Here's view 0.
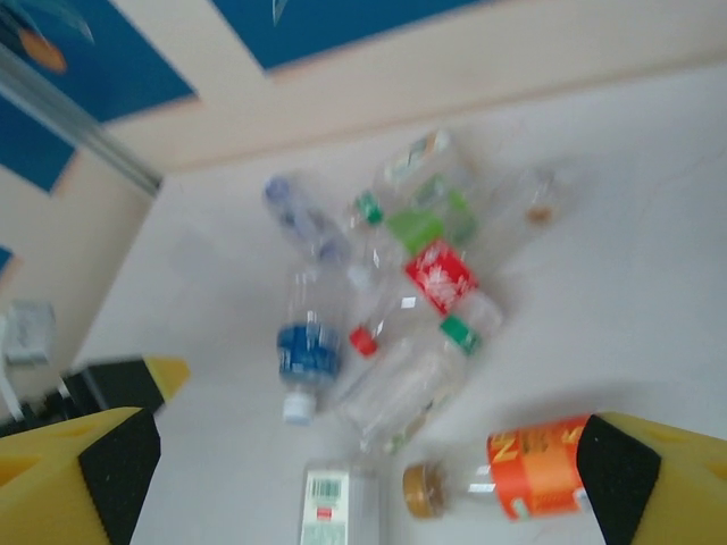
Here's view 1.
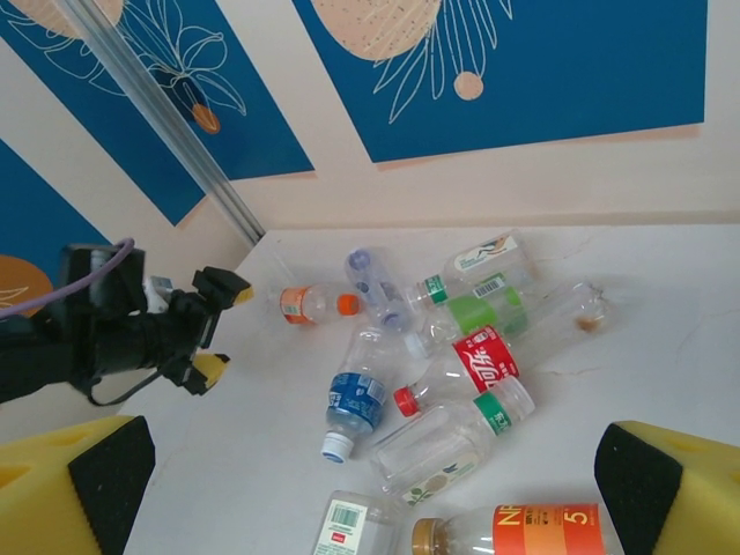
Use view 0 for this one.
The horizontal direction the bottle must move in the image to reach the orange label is right.
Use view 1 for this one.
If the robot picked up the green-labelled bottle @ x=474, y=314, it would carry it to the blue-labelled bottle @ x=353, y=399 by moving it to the left in the frame.
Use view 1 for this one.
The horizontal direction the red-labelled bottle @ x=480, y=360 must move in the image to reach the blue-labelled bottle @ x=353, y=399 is left.
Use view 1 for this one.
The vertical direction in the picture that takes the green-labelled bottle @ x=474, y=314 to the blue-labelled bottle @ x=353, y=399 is down.
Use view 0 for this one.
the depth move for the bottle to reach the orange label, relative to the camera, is closer
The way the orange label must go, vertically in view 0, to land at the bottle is up.
